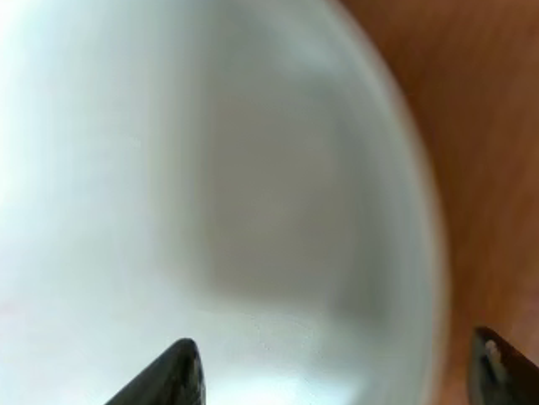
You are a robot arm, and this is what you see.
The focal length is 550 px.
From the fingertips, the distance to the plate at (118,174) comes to 0.092 m.
